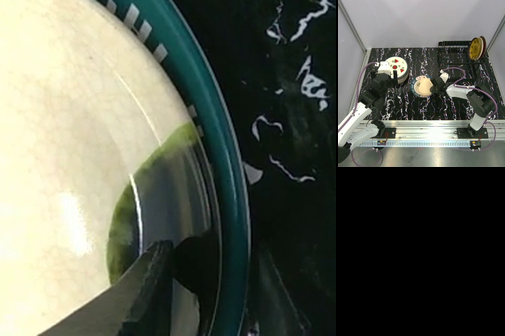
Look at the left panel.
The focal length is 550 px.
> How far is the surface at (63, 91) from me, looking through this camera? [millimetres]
Depth: 160 mm.
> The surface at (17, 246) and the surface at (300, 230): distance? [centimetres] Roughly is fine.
9 cm or so.
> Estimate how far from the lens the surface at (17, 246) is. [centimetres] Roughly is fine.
Looks like 18 cm.
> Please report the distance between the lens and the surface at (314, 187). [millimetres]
Maybe 147 mm.
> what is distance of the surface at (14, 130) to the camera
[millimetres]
Roughly 170 mm from the viewpoint.
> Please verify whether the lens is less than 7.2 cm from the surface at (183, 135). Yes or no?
No.
